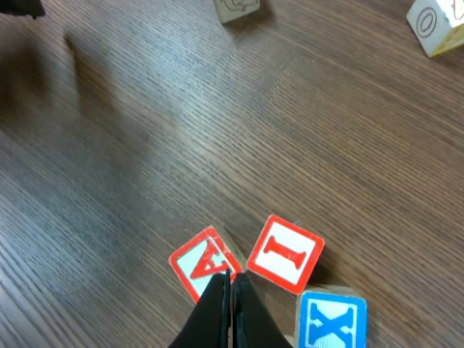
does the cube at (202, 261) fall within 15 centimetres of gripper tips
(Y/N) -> Y
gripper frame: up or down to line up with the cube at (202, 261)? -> down
